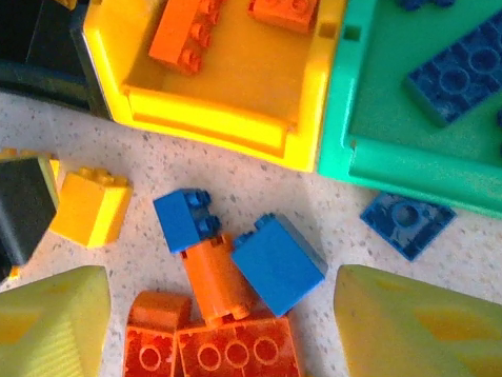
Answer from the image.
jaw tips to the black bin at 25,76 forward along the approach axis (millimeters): 184
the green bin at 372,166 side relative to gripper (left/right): right
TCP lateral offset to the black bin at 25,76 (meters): left: 0.124
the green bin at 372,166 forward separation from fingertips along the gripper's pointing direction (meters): 0.097
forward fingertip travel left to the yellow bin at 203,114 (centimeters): 13.1
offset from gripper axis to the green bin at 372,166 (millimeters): right: 71, then down: 26
